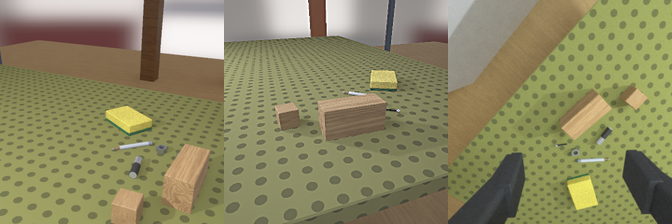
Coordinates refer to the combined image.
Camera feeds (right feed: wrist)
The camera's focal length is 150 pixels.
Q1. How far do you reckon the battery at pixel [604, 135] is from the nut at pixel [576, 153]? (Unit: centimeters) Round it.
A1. 9 centimeters.

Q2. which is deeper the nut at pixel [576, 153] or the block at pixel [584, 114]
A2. The nut.

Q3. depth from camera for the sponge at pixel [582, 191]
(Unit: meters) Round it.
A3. 0.43 meters.

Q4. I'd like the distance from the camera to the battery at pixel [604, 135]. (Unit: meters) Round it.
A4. 0.38 meters.

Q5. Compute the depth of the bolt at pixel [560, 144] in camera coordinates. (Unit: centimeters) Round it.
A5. 39 centimeters.

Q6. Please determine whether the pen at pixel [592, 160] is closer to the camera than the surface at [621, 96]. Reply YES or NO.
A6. NO.

